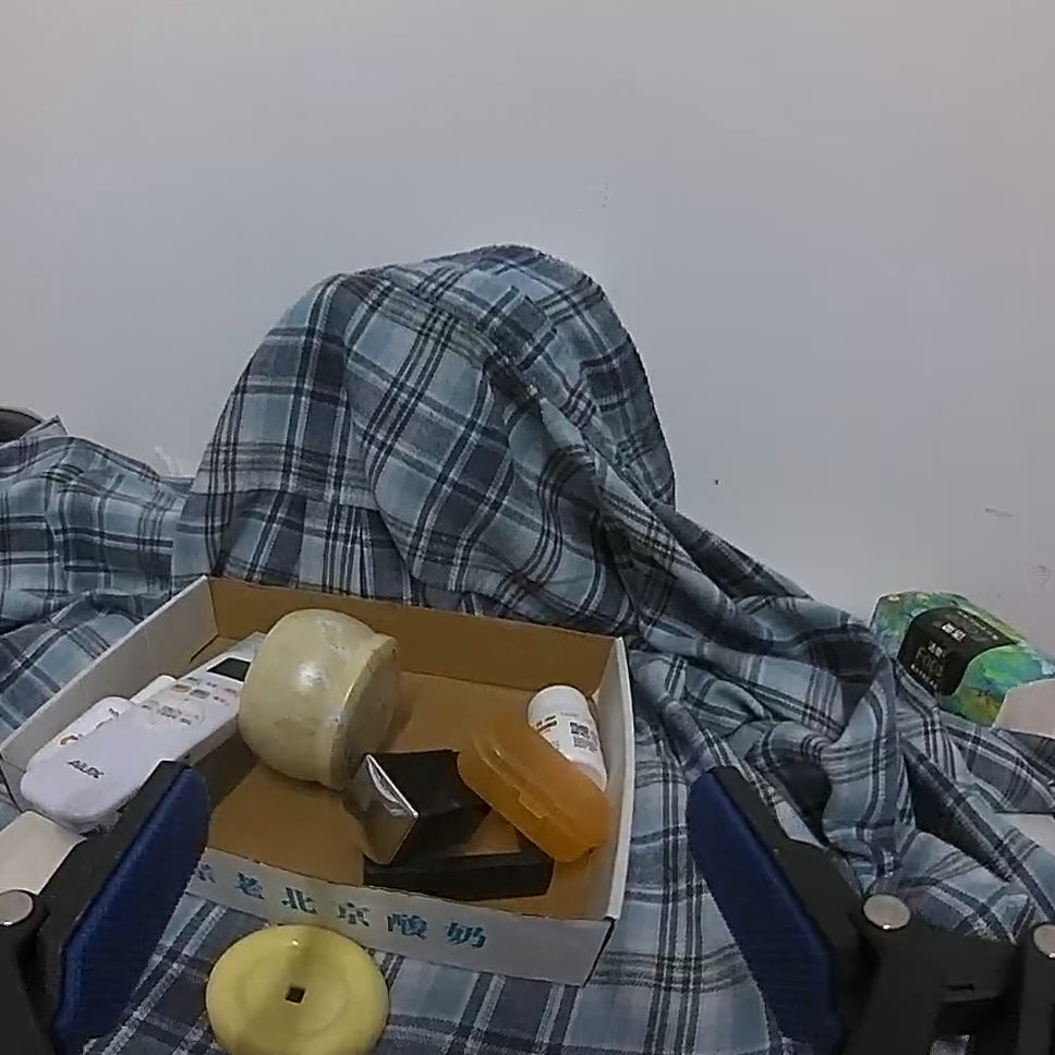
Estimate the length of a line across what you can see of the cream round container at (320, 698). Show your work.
Real span ≈ 7.1 cm
Edge pixels: (296, 779), (344, 614)
Span in pixels = sqrt((344 - 296)^2 + (779 - 614)^2) = 172 px
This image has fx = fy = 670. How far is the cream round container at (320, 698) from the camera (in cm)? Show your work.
Distance = focal length * real span / span in pixels = 670 * 7.1 / 172 = 27.7 cm
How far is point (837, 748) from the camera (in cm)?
23.5
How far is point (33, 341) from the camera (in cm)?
52.7
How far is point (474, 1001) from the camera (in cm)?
19.1
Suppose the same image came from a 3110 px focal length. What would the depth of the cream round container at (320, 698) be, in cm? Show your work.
Distance = focal length * real span / span in pixels = 3110 * 7.1 / 172 = 128.4 cm
